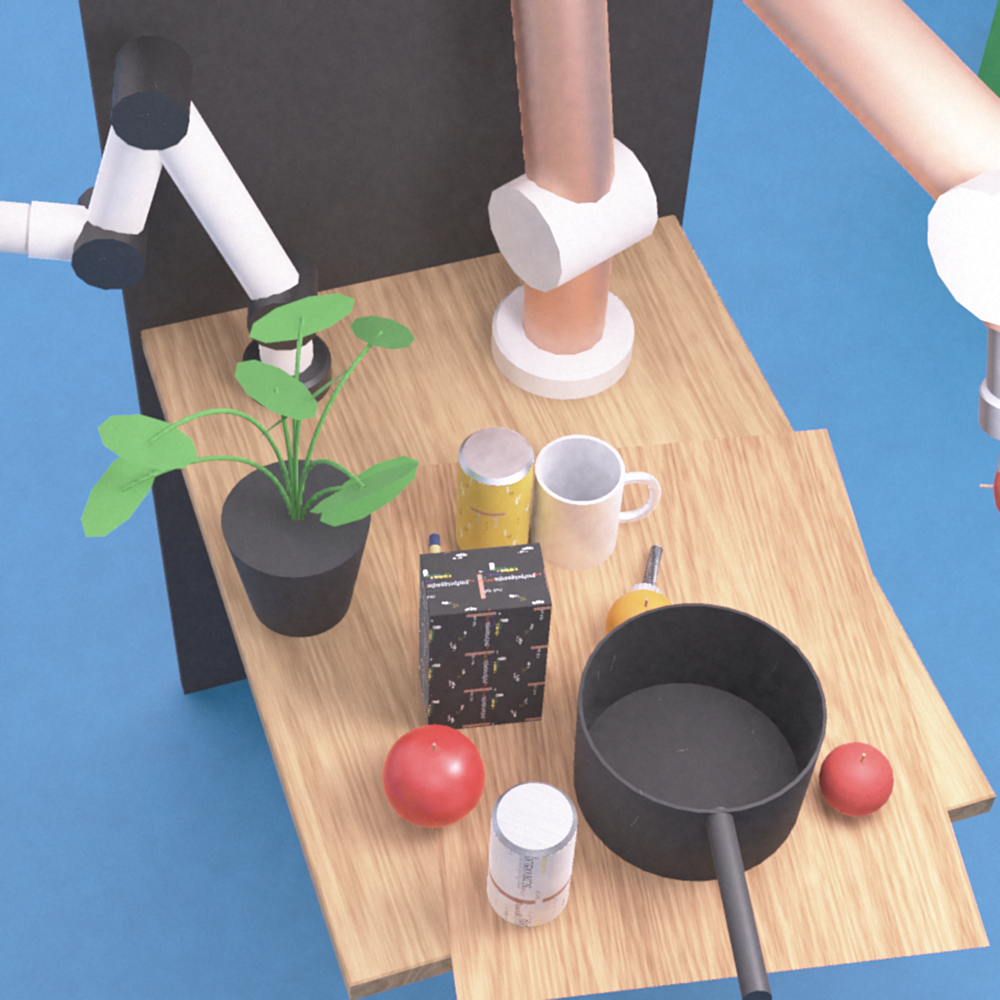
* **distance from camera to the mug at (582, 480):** 6ft
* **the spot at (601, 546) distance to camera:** 6ft
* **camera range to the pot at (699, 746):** 6ft
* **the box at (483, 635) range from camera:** 6ft
